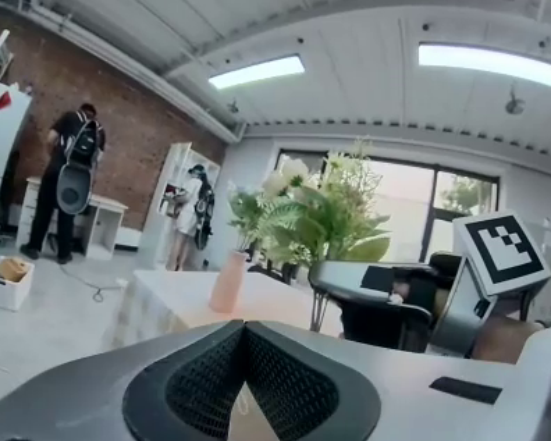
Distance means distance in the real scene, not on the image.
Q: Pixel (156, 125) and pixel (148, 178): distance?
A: about 2.8 feet
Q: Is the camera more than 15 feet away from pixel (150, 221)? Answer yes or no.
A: no
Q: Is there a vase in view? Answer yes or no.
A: yes
